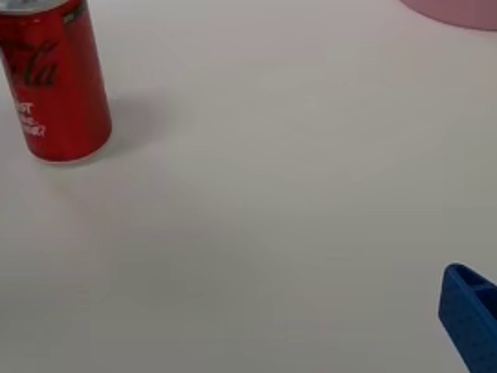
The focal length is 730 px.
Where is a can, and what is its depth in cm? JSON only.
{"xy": [46, 63], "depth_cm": 37.1}
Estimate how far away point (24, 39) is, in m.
0.363
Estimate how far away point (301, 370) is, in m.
0.292
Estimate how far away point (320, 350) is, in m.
0.299
